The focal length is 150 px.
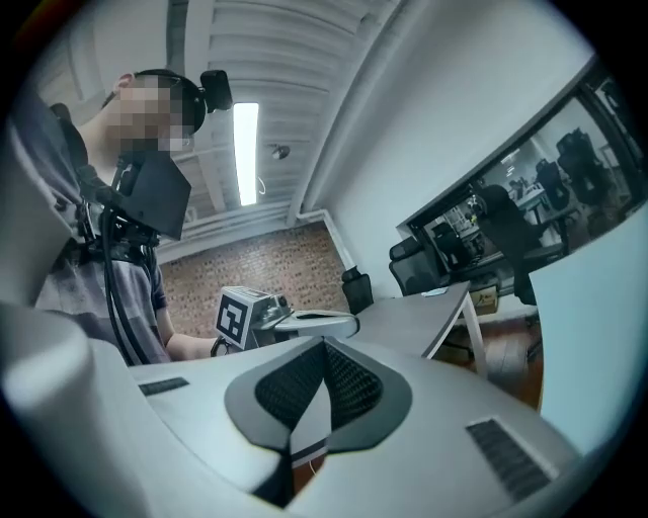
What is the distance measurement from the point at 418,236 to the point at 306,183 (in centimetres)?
163.7

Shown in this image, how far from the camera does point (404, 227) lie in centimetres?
185.5

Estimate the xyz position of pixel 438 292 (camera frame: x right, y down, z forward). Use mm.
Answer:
(641, 203, 722)

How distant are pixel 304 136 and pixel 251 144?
1.021 metres

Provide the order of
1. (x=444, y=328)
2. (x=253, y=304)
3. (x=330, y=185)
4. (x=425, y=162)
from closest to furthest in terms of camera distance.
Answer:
(x=253, y=304)
(x=444, y=328)
(x=425, y=162)
(x=330, y=185)

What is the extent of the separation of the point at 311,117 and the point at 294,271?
2.257 m

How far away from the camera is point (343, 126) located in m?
1.279

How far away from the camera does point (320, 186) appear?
2.051 m

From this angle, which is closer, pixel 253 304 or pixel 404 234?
pixel 253 304

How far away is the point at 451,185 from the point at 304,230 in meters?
2.396

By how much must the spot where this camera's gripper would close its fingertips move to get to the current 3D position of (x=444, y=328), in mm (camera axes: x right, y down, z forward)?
(441, 205, 326)

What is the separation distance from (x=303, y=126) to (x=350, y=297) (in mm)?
2409

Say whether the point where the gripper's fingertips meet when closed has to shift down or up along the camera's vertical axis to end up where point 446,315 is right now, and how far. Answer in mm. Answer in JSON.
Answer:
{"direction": "down", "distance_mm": 186}

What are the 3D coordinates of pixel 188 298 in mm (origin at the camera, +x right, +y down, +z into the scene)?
(-1975, 616, 1734)

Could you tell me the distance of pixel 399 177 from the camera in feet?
5.043

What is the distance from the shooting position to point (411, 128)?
118.5 centimetres

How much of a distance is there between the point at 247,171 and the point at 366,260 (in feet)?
6.761

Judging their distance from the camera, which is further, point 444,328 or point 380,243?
point 380,243

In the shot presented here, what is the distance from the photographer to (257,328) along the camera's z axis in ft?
0.562

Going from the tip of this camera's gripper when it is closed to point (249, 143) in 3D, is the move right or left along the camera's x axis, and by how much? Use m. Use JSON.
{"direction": "left", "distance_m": 0.616}

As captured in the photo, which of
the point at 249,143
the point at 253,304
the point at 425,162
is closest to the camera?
the point at 253,304

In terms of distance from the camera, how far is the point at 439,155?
42.71 inches

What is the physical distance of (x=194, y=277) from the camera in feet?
6.139

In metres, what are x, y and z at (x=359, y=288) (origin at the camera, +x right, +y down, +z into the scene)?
(0.482, 0.438, 2.012)

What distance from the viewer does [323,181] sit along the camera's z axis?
196.3 centimetres

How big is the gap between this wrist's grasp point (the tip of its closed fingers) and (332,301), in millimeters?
2576
